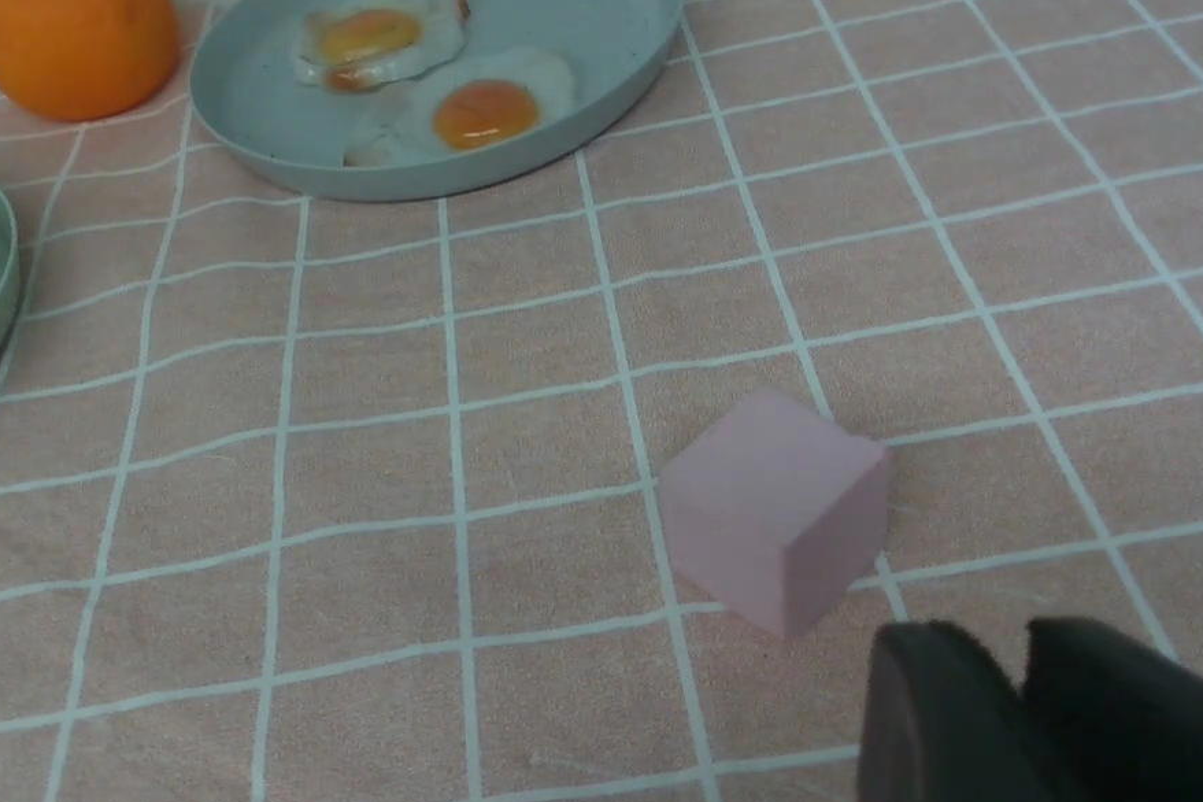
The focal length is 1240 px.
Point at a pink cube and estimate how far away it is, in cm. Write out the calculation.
Position in the image: (776, 509)
Edges: (681, 451), (871, 566)
Size in the image = √((871 - 681)² + (566 - 451)²) = 222 px
Physical size ≈ 4.9 cm
Distance from the camera = focal length · physical size / size in the image = 1240 · 4.9 / 222 = 27.4 cm
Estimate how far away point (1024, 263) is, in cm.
33.8
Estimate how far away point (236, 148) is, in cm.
42.8
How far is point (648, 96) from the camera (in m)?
0.433
